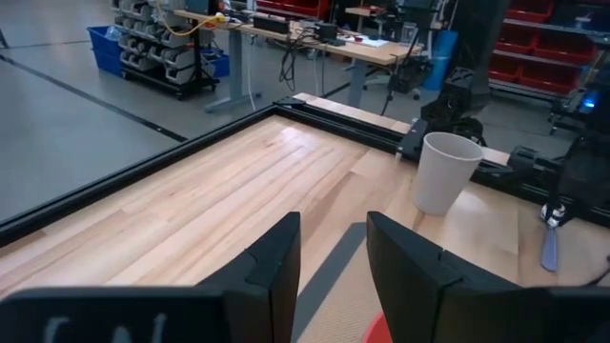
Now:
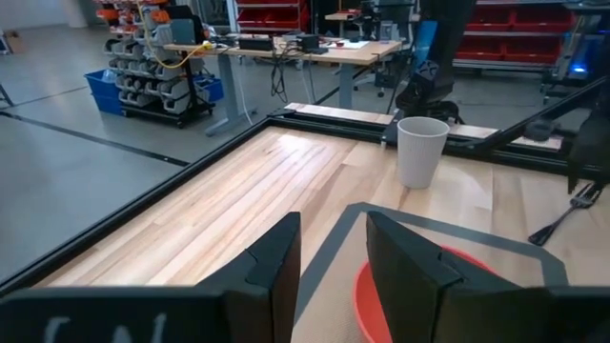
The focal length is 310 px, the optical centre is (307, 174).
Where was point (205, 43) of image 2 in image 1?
[218, 15]
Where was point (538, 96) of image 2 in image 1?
[545, 125]
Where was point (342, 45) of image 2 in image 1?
[361, 40]
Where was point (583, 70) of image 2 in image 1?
[594, 105]
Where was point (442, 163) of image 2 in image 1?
[464, 189]
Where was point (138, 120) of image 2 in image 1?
[137, 84]
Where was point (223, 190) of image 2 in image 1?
[211, 181]
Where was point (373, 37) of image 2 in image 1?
[392, 38]
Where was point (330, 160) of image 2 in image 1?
[337, 165]
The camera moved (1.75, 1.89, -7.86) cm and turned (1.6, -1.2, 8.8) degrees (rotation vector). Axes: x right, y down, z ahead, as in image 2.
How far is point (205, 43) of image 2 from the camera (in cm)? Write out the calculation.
In image 1: (218, 15)
Lens distortion: small
With the camera's turn undone = (218, 15) rotated by (-1.6, 1.2, -8.8) degrees = (204, 41)
Disparity in y = 41 - 43 = -2 px, too small to triangulate
Depth ≈ 245.3 cm
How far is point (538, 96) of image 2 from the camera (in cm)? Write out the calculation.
In image 1: (545, 125)
Lens distortion: small
With the camera's turn undone = (545, 125) rotated by (-1.6, 1.2, -8.8) degrees = (544, 96)
Disparity in x = 544 - 538 = 6 px, too small to triangulate
Depth ≈ 350.3 cm
